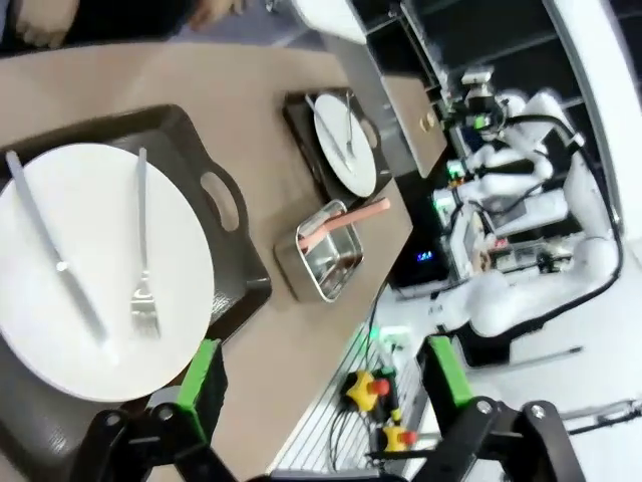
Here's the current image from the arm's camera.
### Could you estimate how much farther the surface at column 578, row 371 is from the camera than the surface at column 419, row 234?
0.53 m

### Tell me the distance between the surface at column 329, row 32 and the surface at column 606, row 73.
4.10 m

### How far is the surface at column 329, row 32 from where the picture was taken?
1.07 m

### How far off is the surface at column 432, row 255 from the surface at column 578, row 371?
1.77 m

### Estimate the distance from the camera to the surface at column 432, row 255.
2.82 m

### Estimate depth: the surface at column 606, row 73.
2.99 m

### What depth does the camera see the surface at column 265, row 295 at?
0.49 m

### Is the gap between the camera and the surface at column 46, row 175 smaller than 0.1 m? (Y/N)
N

